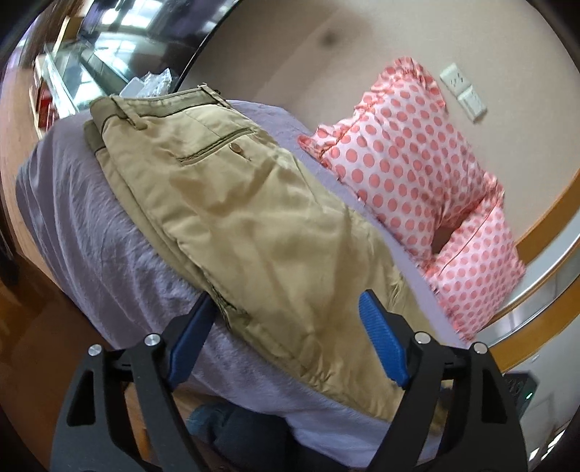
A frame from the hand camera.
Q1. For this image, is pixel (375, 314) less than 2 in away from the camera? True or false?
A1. False

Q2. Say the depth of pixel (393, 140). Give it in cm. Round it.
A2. The distance from the camera to pixel (393, 140) is 44 cm.

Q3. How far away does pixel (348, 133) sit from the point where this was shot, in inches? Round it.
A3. The z-distance from the camera to pixel (348, 133) is 18 in.

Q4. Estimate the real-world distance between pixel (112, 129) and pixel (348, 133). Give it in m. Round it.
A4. The segment joining pixel (112, 129) and pixel (348, 133) has a length of 0.46 m.

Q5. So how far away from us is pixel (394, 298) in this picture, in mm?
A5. Seen from the camera, pixel (394, 298) lies at a depth of 297 mm.

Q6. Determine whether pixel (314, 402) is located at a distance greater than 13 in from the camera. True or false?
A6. False

